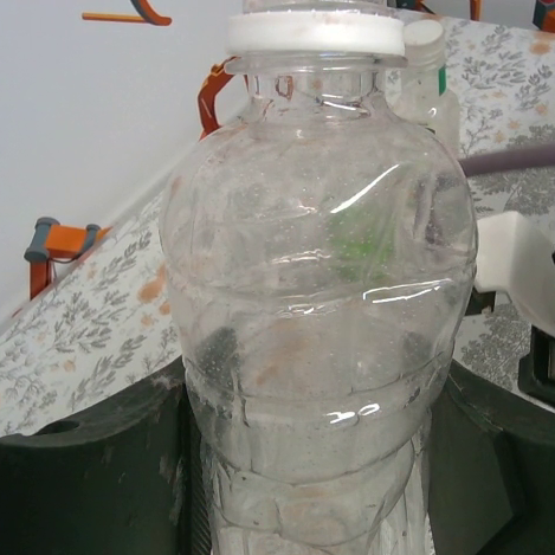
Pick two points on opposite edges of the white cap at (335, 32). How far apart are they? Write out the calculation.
Actual size ≈ 2.8 cm
Endpoints: (227, 32), (401, 33)
Size in the image = √((401 − 227)² + (33 − 32)²) = 174 px
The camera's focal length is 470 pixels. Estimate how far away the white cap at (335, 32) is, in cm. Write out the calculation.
Depth = focal length × actual size / size in the image = 470 × 2.8 / 174 = 7.6 cm
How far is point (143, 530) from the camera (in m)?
0.07
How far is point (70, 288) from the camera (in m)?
0.60
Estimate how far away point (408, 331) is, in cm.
7.6
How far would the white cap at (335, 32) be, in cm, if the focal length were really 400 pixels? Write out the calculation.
Depth = focal length × actual size / size in the image = 400 × 2.8 / 174 = 6.4 cm
